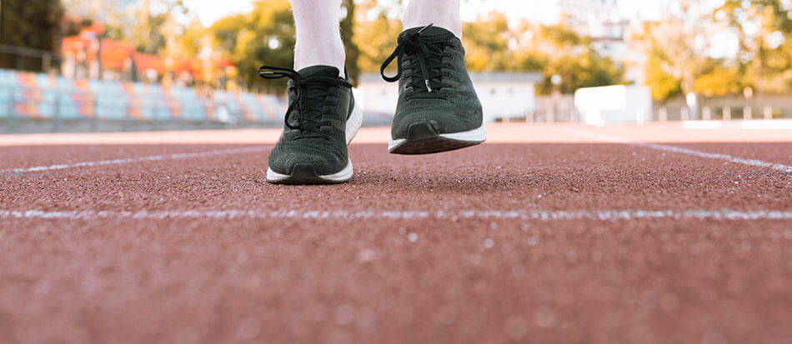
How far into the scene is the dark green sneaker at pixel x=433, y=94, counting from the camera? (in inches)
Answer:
41.5in
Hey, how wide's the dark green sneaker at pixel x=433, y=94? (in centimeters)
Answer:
8.8cm
